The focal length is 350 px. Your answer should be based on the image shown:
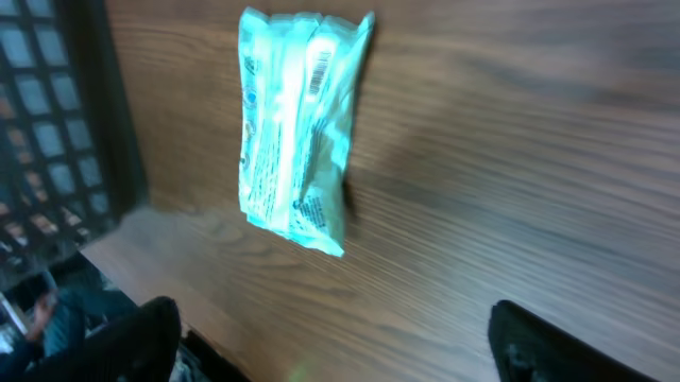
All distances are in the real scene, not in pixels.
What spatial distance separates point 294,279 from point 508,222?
0.169m

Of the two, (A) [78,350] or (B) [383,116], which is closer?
(A) [78,350]

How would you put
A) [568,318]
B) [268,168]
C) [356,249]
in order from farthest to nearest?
1. [356,249]
2. [268,168]
3. [568,318]

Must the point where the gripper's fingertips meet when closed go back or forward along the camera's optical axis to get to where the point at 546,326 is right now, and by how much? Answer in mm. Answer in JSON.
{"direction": "back", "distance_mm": 21}

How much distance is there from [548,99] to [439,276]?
4.11 inches

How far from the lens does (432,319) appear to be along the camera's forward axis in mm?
203

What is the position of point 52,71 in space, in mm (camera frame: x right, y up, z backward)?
(-236, 98, -284)

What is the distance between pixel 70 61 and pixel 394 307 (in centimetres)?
33.2

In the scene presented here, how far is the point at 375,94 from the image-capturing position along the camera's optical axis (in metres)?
0.178

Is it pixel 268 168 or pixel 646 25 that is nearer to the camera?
pixel 646 25

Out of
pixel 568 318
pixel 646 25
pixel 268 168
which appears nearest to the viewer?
pixel 646 25

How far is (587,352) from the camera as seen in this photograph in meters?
0.064

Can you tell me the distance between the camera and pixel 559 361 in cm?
6.6

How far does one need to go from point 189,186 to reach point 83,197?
10.2cm

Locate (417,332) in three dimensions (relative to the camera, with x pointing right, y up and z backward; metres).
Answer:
(0.050, -0.089, -0.214)

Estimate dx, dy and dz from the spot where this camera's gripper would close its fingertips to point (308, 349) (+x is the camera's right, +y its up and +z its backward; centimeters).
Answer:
(-2.4, -10.1, -19.7)

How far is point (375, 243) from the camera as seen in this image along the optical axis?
0.210 metres

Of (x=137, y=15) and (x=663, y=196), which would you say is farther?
(x=137, y=15)

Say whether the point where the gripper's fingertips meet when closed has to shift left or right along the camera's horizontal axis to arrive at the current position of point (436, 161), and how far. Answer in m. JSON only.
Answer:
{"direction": "right", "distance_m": 0.049}

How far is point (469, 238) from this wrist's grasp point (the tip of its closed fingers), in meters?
0.103

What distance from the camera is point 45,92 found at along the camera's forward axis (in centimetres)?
28.2

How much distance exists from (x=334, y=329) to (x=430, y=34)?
0.212 m

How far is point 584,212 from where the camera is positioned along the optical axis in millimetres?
140

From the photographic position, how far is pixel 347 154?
7.74 inches

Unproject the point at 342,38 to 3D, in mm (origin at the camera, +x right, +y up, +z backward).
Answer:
(3, 70, -159)

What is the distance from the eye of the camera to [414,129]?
0.562 feet

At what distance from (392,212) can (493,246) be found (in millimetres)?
55
